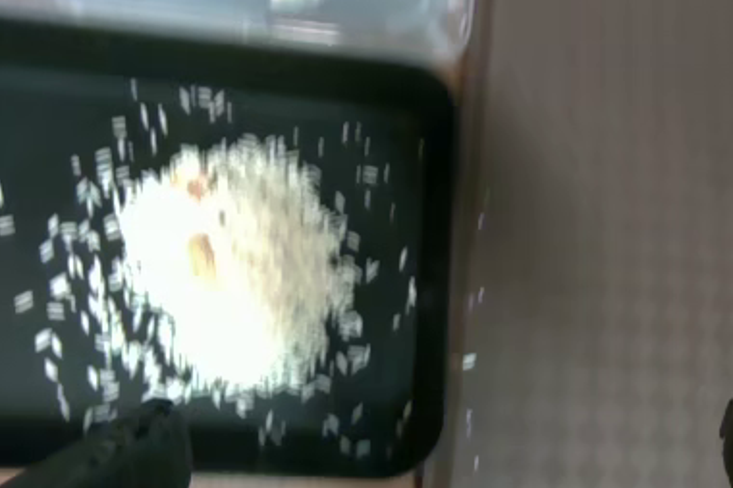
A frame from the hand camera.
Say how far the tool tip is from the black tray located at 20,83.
Measured at the fingertips, my distance to the black tray located at 20,83 is 31 cm.
